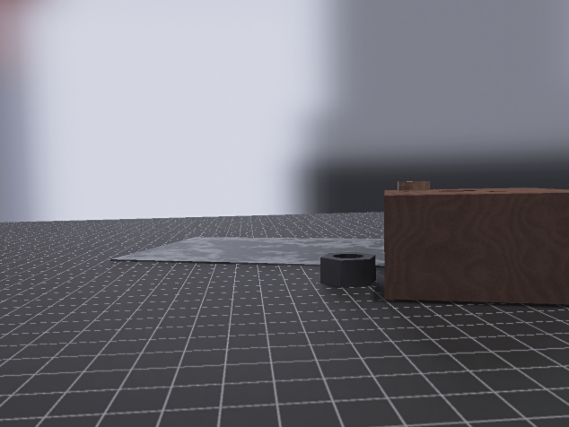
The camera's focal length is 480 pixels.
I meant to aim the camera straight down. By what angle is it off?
86°
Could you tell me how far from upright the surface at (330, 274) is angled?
0°
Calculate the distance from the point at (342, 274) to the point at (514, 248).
11.8 centimetres
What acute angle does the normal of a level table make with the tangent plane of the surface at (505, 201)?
0°
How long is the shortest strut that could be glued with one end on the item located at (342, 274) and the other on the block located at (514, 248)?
0.7 centimetres
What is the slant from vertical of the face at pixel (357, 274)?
0°
